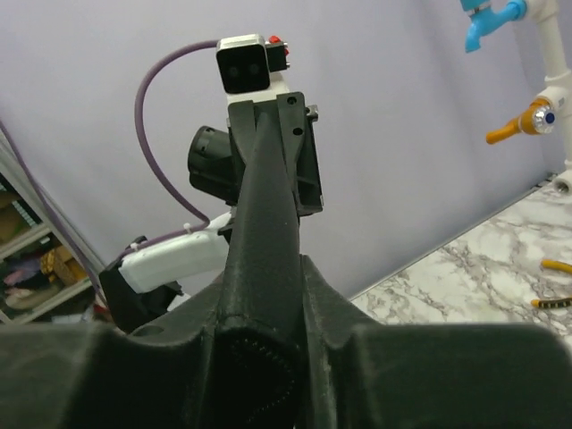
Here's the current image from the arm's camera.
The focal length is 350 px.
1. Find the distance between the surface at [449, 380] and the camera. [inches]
Roughly 1.2 inches from the viewpoint.
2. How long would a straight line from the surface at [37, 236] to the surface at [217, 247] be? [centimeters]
Estimated: 199.8 centimeters.
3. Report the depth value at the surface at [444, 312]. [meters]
It's about 0.671 meters away.
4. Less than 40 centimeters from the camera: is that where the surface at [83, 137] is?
No.
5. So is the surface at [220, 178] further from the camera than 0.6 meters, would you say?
No.
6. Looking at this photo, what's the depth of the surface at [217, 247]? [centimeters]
Estimated at 42.2 centimeters.
